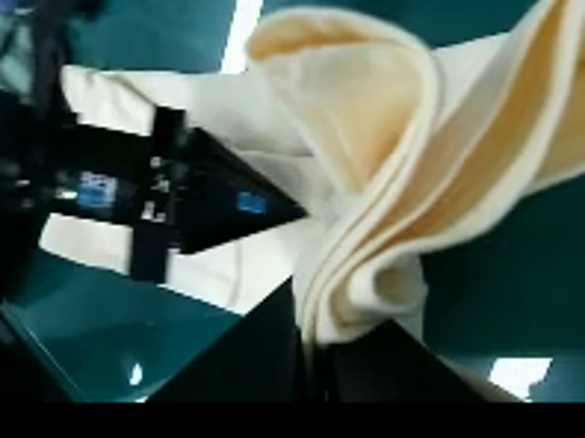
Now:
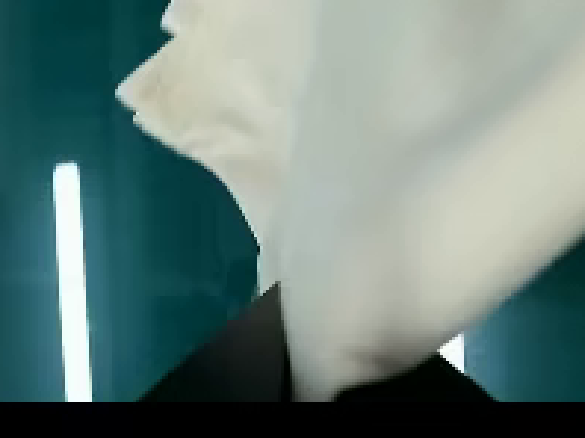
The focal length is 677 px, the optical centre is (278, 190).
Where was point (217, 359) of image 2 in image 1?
on the gripper
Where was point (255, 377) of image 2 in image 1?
on the gripper
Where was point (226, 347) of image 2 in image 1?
on the gripper
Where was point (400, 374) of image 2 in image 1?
on the gripper
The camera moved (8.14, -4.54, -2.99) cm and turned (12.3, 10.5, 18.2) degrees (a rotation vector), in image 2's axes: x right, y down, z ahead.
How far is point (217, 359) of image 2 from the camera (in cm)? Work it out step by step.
In image 1: it moves with the camera, so can't triangulate
Depth by eye ≈ 11.8 cm
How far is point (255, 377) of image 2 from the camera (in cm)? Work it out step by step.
In image 1: it moves with the camera, so can't triangulate
Depth by eye ≈ 11.2 cm
